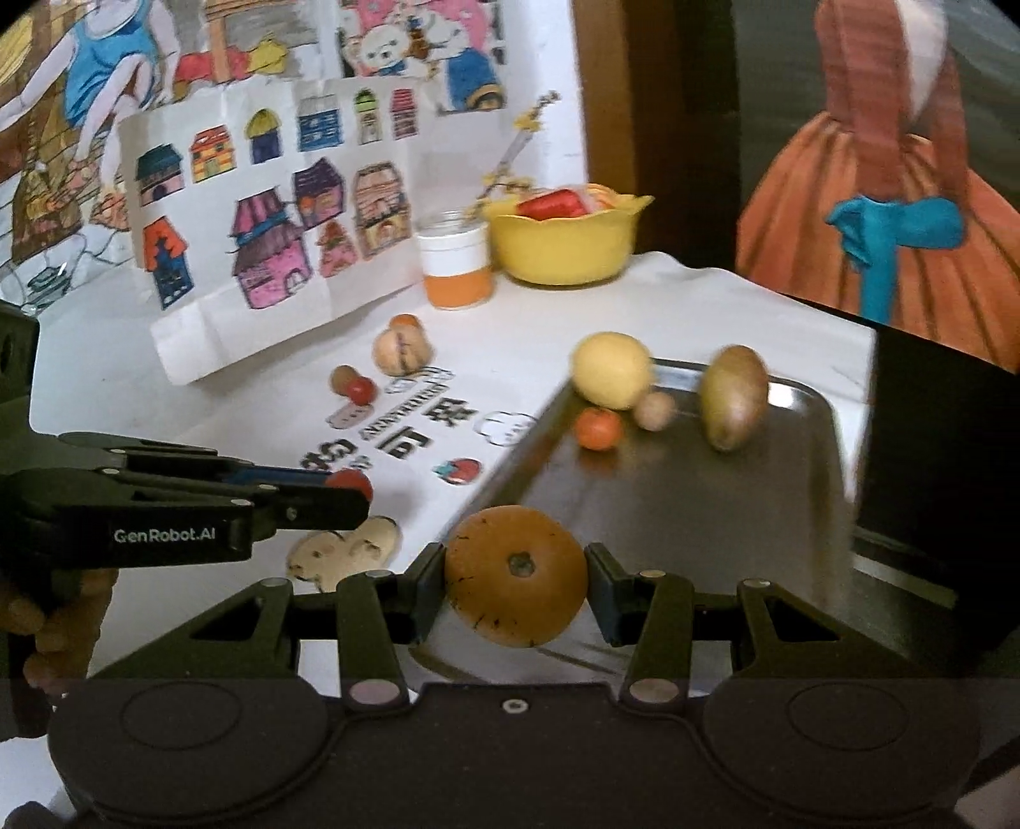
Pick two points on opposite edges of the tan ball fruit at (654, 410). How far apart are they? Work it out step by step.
Physical size ≈ 2.9 cm
Edges: (641, 428), (668, 394)
Size in pixels = √((668 - 641)² + (428 - 394)²) = 43 px
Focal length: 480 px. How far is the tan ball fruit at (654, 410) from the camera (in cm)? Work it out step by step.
Depth = focal length × physical size / size in pixels = 480 × 2.9 / 43 = 32.4 cm
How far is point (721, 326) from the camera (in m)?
0.450
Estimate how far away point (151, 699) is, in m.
0.042
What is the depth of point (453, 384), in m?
0.399
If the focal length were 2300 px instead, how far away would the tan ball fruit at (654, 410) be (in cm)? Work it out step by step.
Depth = focal length × physical size / size in pixels = 2300 × 2.9 / 43 = 155.1 cm
